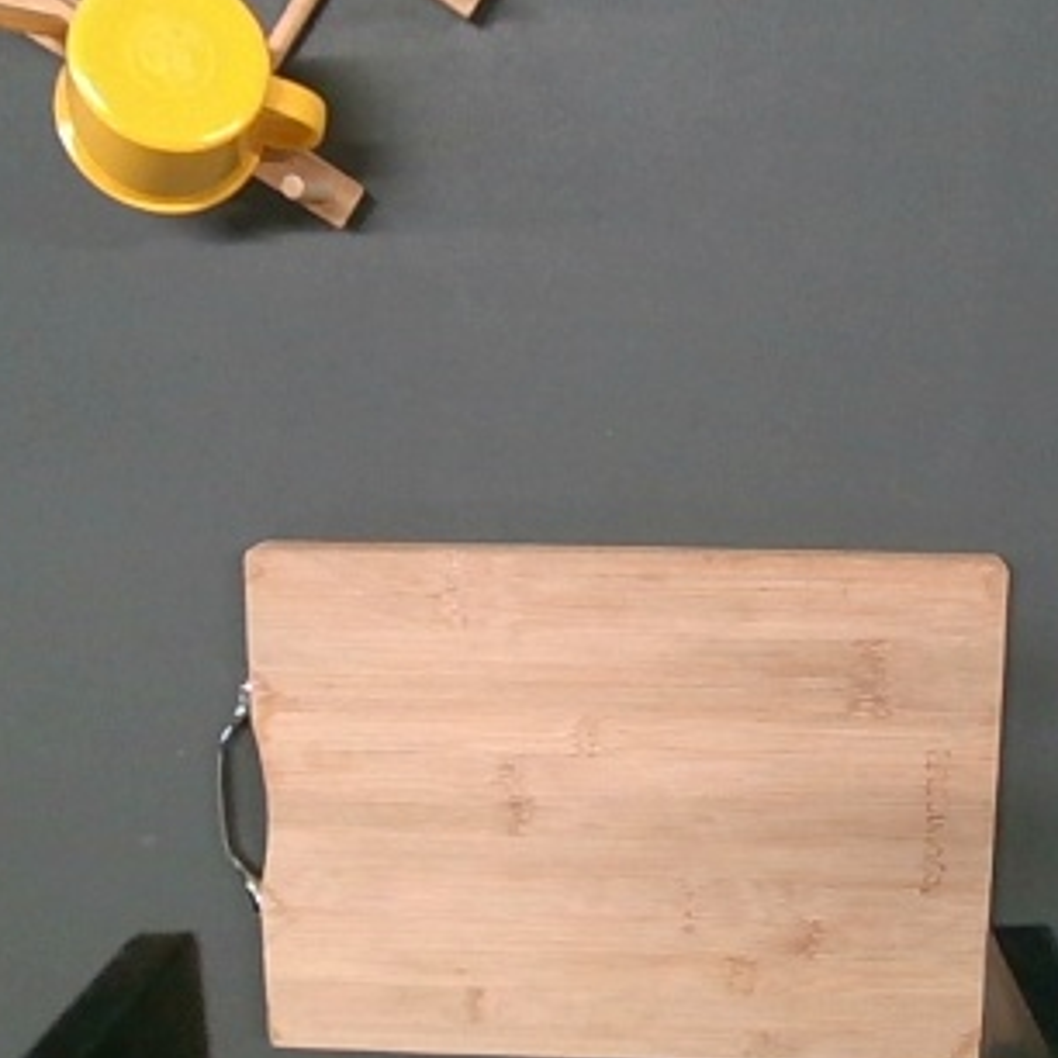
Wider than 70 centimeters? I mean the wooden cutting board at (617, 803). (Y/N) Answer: N
